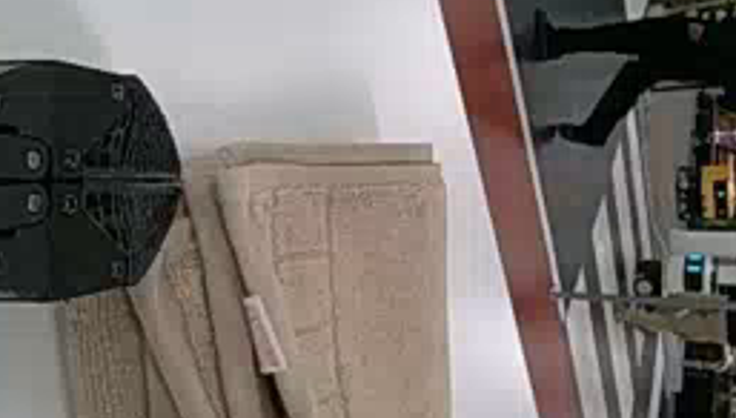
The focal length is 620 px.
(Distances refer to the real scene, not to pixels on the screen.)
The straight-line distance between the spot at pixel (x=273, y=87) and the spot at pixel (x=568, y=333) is thirteen feet.
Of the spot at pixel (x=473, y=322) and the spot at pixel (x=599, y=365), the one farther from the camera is the spot at pixel (x=599, y=365).
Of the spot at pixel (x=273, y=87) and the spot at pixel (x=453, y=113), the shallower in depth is the spot at pixel (x=273, y=87).
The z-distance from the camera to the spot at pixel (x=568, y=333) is thirteen feet.
